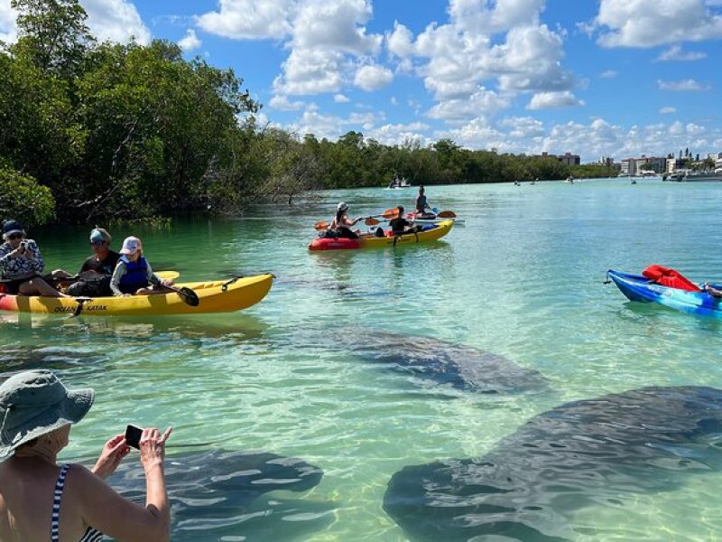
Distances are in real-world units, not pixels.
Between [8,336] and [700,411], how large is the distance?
880 centimetres

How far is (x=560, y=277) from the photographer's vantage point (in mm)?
13328

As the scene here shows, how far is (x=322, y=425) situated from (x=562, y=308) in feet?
20.2

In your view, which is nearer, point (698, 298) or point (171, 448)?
point (171, 448)

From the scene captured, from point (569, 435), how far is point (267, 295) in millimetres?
7414

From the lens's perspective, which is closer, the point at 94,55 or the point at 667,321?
the point at 667,321

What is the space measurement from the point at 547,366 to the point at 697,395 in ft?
5.22

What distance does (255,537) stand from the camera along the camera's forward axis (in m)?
3.73

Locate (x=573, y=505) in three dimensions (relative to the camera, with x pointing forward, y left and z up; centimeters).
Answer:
(406, -143, -157)

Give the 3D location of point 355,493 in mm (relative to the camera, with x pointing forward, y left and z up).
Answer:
(4258, 41, -1568)

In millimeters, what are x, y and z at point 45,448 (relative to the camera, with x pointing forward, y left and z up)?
(2062, 1077, -605)

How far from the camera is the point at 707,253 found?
16.9 m

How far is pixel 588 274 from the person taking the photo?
13.8 meters

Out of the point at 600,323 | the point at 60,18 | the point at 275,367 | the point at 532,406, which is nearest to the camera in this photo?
the point at 532,406

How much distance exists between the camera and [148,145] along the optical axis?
23.7 m

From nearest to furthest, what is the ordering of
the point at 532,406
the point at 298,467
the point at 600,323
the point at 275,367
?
the point at 298,467, the point at 532,406, the point at 275,367, the point at 600,323

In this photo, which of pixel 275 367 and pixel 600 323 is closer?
pixel 275 367

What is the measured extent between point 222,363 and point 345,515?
3.65 m

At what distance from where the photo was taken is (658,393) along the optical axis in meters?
6.11

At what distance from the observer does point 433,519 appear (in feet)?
12.8

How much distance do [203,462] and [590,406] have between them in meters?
3.59

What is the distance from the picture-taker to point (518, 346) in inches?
315

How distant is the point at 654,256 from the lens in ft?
54.9
